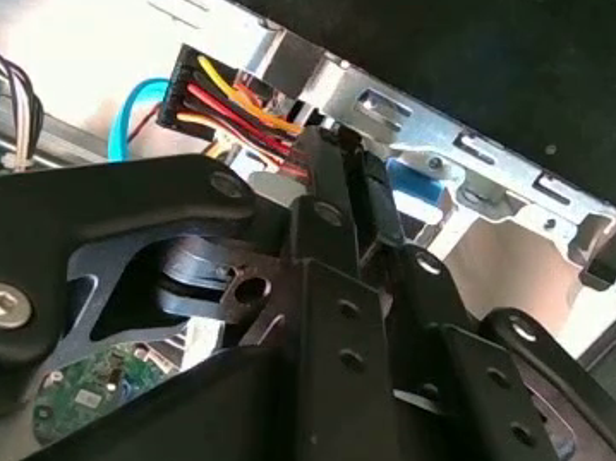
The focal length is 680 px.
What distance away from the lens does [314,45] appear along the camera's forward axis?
13.3 cm

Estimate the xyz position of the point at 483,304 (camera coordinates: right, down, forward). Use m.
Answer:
(0.068, 0.029, 0.267)

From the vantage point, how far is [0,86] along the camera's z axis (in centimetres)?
30.4

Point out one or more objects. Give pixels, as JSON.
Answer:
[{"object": "red-and-yellow wires", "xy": [235, 108]}]

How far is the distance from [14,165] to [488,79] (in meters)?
0.19

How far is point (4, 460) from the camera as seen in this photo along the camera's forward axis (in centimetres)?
6.8

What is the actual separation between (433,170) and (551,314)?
0.236 ft

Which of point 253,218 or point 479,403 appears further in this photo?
point 253,218

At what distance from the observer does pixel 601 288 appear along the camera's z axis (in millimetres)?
171

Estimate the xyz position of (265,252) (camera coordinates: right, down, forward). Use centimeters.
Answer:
(-0.7, 0.4, 11.8)

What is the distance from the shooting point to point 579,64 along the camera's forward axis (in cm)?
13.5

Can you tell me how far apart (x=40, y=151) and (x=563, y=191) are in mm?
252

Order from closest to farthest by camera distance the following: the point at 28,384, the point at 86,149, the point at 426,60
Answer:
the point at 28,384 → the point at 426,60 → the point at 86,149

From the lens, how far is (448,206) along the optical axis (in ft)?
0.57

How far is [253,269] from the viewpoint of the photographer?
0.11 m

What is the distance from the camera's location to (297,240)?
0.378 ft

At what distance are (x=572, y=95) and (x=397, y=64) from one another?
3.7 centimetres

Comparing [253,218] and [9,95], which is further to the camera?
[9,95]
